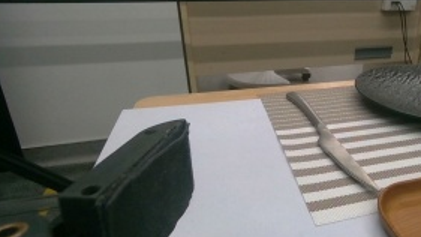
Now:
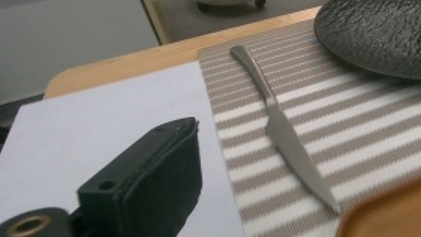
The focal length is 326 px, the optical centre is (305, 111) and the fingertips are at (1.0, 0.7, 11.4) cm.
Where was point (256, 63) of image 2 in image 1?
[308, 104]
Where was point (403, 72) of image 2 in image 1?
out of view
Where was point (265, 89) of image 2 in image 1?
[317, 120]
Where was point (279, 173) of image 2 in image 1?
[329, 168]
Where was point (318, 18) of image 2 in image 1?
[357, 80]
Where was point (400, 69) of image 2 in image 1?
out of view
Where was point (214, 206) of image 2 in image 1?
[279, 181]
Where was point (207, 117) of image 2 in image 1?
[270, 131]
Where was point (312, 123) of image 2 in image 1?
[353, 143]
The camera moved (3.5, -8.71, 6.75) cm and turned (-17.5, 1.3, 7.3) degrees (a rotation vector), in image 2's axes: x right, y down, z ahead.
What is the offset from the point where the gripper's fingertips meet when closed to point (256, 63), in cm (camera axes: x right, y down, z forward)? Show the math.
Same point in image 1: (308, 104)
Lens distortion: small
With the camera's turn undone = (308, 104) rotated by (17.5, -1.3, -7.3) degrees = (293, 1)
Disparity in y = 1 − 63 = -62 px
Pixels from centre = 1 − 111 = -110 px
Depth = (focal length × move down − pixels from centre × move ahead) ÷ disparity = (326 × (-8.71) − (-110) × 6.75) ÷ (-62) = (-2839.46 − (-742.5)) ÷ (-62) = -2096.96 ÷ (-62) = 33.8 cm
Right of the camera = (x − centre x) × depth ÷ focal length = (256 − 305) × 33.8 ÷ 326 = -5.1 cm
Down from the camera = (y − centre y) × depth ÷ focal length = (63 − 111) × 33.8 ÷ 326 = -5.0 cm
Offset = (right, down, depth) − fingertips = (-5.1, -5.0, 33.8) − (1.0, 0.7, 11.4) = (-6.1, -5.7, 22.4) cm
Between the fingers? no
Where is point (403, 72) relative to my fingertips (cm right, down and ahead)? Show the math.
Same point in image 1: out of view, so can't triangulate
Depth by eye ≈ 28.2 cm
Right of the camera = (x − centre x) × depth ÷ focal length = (403 − 305) × 28.2 ÷ 326 = 8.5 cm
Down from the camera = (y − centre y) × depth ÷ focal length = (72 − 111) × 28.2 ÷ 326 = -3.4 cm
Offset = (right, down, depth) − fingertips = (8.5, -3.4, 28.2) − (1.0, 0.7, 11.4) = (7.5, -4.1, 16.8) cm
Between the fingers? no
